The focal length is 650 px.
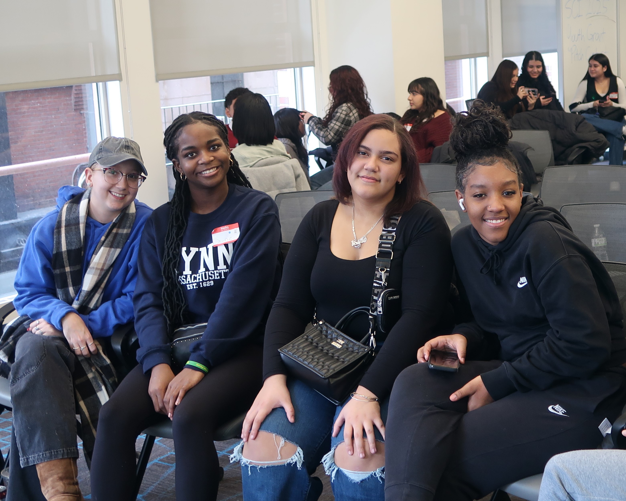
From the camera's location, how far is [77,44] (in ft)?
12.6

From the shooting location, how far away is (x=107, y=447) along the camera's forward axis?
6.24 ft

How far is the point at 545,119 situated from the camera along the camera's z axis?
16.2ft

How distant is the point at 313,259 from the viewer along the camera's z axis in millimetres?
2064

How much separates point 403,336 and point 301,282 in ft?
1.28

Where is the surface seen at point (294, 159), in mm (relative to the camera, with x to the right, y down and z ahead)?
(-113, -555, 3957)

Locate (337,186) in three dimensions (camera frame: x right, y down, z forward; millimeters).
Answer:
(81, -209, 2131)

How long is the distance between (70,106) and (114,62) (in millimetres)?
382

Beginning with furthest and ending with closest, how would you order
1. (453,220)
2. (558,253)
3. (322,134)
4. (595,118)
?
(595,118) > (322,134) > (453,220) > (558,253)

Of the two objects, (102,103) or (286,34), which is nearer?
(102,103)

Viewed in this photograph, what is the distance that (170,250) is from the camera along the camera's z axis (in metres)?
2.23

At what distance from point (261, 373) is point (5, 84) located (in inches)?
96.9

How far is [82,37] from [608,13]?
775cm

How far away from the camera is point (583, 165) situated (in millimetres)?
2904

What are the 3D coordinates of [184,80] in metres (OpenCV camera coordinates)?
(-0.93, -1.23, 4.67)

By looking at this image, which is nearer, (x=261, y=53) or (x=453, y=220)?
(x=453, y=220)

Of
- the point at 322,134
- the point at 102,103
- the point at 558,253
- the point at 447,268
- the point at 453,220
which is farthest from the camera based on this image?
the point at 322,134

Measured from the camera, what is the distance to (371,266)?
1.94m

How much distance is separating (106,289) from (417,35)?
14.2 feet

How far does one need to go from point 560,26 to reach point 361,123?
7391 mm

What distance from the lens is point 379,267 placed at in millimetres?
1916

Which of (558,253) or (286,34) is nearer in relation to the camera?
(558,253)

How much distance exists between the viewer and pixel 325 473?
2.50m
